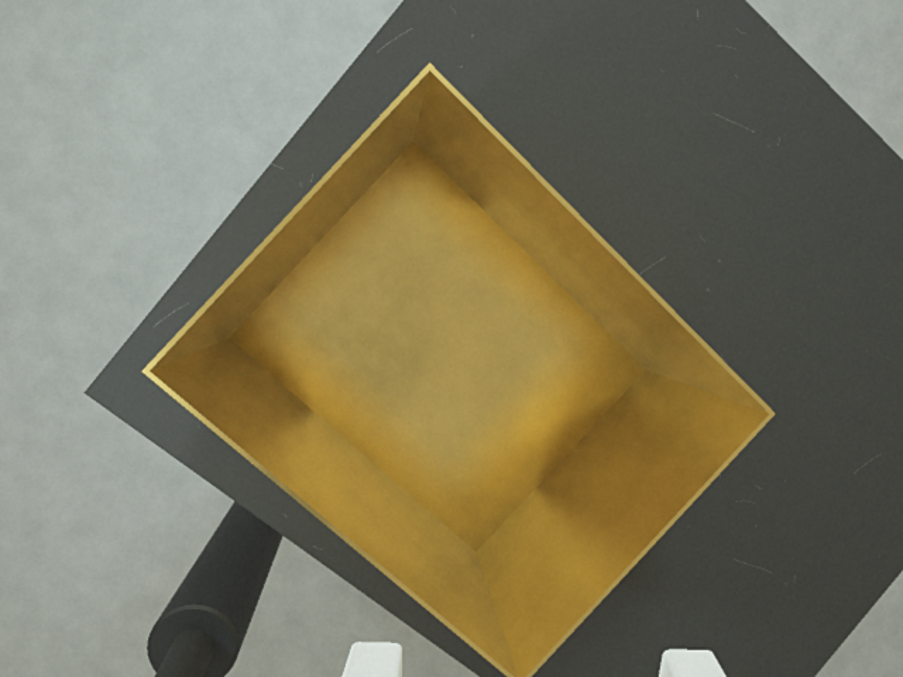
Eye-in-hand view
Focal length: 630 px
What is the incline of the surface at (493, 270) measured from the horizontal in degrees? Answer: 0°
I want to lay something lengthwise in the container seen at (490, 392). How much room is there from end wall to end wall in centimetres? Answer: 34.2 centimetres
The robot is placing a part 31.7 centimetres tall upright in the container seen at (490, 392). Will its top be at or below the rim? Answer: no
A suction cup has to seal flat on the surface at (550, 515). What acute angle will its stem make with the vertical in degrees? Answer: 90°
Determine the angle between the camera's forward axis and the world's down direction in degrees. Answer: 9°
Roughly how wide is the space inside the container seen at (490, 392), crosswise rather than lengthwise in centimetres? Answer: 26.8 centimetres
